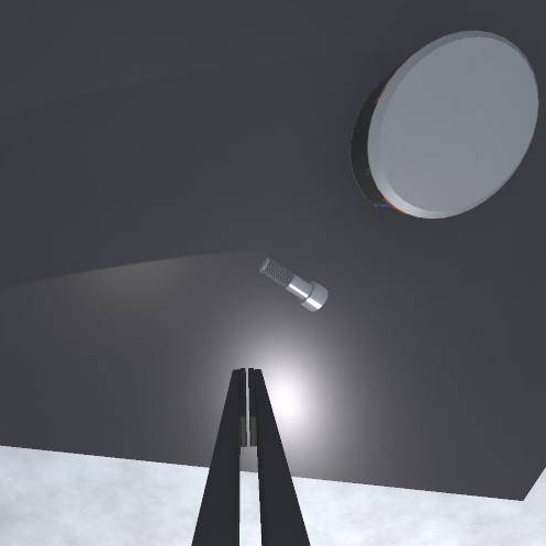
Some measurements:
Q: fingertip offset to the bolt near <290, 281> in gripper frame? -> Right: 3.0cm / up: 1.5cm / forward: 8.8cm.
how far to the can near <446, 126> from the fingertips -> 15.9cm.
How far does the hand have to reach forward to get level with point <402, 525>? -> 9.8cm.
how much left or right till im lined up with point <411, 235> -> Right: 11.3cm.
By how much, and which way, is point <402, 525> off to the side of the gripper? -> Right: 16.3cm.
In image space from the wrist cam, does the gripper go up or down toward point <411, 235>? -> Up.
